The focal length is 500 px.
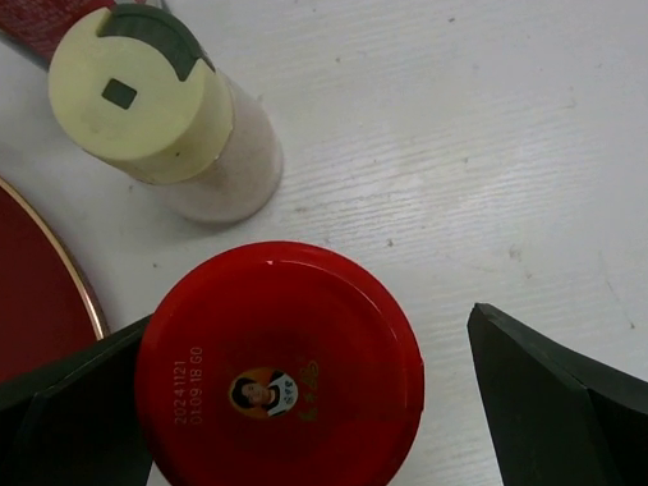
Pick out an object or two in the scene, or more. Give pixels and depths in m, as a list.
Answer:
- red-lidded jar (279, 385): 0.110 m
- cream bottle (166, 115): 0.147 m

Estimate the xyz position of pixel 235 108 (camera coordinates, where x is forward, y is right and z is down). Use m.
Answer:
(0.177, -0.031, -0.047)

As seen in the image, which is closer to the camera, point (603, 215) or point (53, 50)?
point (53, 50)

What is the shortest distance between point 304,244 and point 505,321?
5.5 cm

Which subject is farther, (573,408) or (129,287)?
(129,287)

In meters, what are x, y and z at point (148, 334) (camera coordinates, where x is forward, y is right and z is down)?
(0.110, -0.038, 0.020)

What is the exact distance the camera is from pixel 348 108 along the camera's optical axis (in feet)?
0.833

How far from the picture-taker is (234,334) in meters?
0.109

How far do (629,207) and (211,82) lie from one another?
0.689 feet

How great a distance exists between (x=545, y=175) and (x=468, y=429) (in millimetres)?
131

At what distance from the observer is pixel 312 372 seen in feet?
0.362

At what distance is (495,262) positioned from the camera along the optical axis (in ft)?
0.804

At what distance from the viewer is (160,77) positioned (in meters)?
0.148

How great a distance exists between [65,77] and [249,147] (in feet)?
0.223

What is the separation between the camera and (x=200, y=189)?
0.190 meters

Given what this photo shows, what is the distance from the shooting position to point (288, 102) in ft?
0.837

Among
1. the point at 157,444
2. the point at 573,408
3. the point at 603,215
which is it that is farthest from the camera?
the point at 603,215

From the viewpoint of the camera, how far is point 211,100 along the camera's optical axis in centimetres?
15.2
